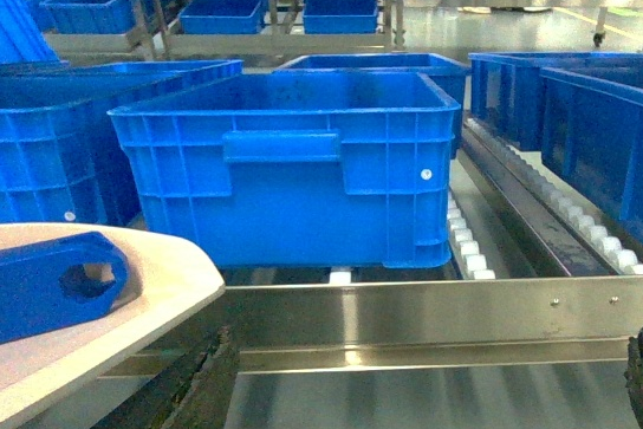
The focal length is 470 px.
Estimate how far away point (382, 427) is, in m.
0.730
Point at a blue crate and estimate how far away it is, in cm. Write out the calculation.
Position in the image: (292, 168)
Edge pixels: (132, 168), (448, 170)
Apparent span = √((448 - 132)² + (170 - 168)²) = 316 px
Physical span ≈ 29.6 cm
Distance from the camera = focal length × physical span / apparent span = 470 × 29.6 / 316 = 44.0 cm
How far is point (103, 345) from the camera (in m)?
0.230
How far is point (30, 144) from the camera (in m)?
0.454
